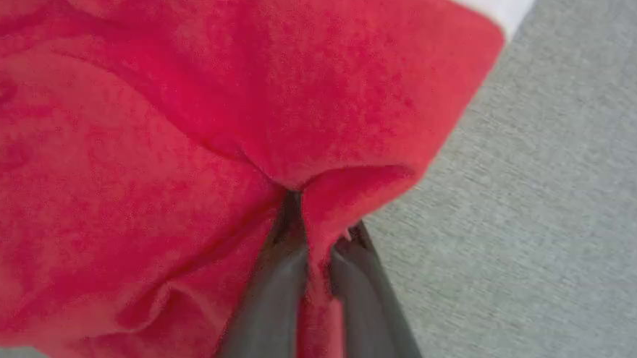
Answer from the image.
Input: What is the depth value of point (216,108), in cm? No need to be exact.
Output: approximately 11 centimetres
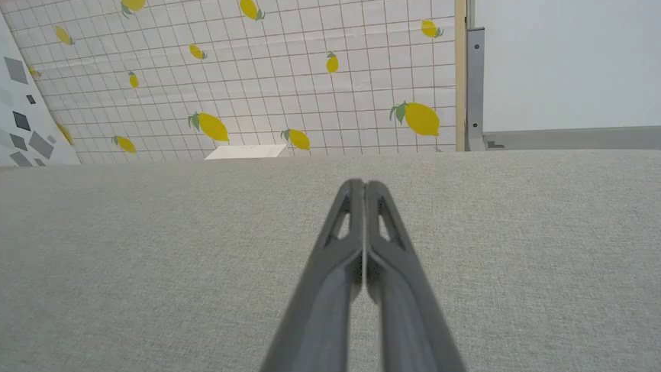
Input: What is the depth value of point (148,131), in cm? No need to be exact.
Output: approximately 108 centimetres
